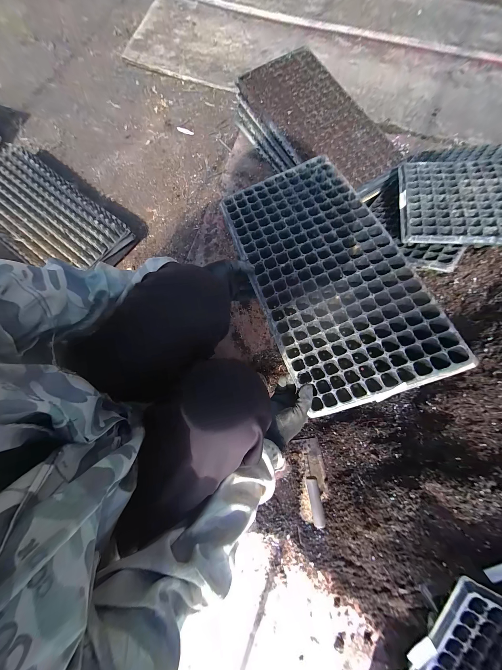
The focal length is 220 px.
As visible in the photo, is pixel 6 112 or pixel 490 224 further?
pixel 6 112

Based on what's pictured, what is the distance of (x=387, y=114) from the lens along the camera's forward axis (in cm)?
87.4

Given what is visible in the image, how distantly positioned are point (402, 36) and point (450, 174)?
1.03 meters

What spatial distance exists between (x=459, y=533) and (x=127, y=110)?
164.6 cm

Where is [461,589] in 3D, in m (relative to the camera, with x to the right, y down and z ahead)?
(0.328, 0.396, 0.342)

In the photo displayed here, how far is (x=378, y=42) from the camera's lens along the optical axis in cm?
96.7

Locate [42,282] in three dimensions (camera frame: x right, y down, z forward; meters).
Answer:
(-0.230, -0.058, 0.243)

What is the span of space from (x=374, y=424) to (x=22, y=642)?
653 mm

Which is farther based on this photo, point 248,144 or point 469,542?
point 248,144

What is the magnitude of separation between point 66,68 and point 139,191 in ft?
2.50

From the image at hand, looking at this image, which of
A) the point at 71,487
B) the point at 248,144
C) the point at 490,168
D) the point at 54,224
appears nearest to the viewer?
the point at 71,487

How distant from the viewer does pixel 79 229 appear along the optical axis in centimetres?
68.7

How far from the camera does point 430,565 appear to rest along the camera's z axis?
1.536 ft

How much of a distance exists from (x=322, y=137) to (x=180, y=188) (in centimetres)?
50.2

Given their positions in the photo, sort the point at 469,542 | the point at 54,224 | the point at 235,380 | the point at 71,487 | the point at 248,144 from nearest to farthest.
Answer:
the point at 71,487, the point at 235,380, the point at 469,542, the point at 54,224, the point at 248,144

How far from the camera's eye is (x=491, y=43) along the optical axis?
0.97 metres

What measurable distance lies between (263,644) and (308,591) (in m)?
0.15

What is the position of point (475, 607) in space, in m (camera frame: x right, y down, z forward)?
(0.342, 0.413, 0.334)

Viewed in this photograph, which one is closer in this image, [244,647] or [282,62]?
[244,647]

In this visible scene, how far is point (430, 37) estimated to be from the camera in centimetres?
96.0

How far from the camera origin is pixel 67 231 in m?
0.68

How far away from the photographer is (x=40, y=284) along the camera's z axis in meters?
0.24

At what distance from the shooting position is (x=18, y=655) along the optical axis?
0.10m
